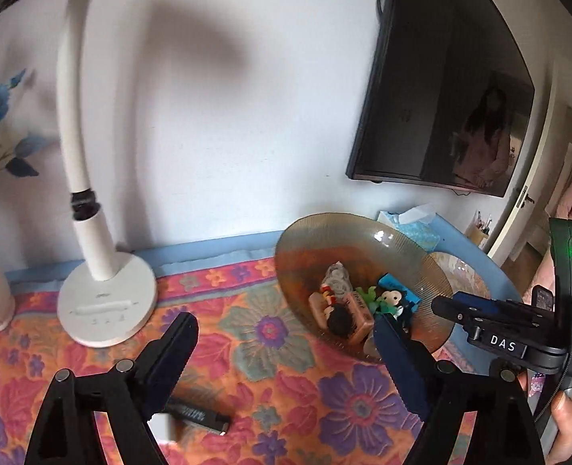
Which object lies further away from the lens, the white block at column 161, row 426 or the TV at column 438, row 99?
the TV

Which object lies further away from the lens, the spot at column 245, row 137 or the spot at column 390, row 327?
the spot at column 245, row 137

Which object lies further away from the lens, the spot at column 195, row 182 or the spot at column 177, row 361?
the spot at column 195, row 182

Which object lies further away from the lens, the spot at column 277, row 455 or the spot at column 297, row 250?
the spot at column 297, row 250

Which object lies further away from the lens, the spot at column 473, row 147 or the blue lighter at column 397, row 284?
the spot at column 473, row 147

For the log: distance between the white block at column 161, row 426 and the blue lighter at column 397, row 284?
14.7 inches

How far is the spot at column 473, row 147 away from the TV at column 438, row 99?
8.3 inches

